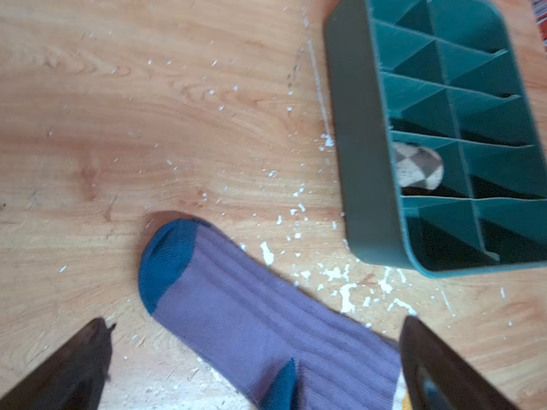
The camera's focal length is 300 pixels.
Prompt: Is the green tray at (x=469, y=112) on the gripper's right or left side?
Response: Right

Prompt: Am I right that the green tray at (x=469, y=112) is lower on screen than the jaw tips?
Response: No

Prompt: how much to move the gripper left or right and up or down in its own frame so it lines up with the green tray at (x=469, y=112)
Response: Right by 296 mm, down by 31 mm

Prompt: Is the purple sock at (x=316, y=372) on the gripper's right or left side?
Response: Right

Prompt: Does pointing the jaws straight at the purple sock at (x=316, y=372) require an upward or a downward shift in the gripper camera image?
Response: Down

